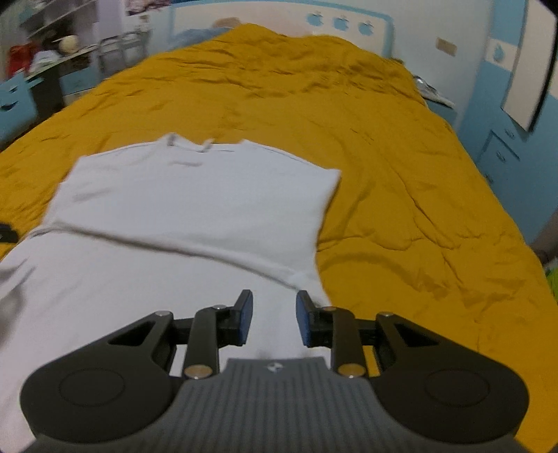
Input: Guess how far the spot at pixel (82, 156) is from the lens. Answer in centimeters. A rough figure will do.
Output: 45 cm
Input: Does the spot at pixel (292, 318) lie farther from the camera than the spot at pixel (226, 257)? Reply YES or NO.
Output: NO
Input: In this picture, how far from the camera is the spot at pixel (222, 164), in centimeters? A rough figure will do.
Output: 44 cm
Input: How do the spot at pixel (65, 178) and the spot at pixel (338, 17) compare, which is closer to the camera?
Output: the spot at pixel (65, 178)
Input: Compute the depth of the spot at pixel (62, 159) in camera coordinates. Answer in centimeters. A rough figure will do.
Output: 47 cm
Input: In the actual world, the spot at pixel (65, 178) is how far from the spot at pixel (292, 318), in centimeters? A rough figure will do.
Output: 54 cm
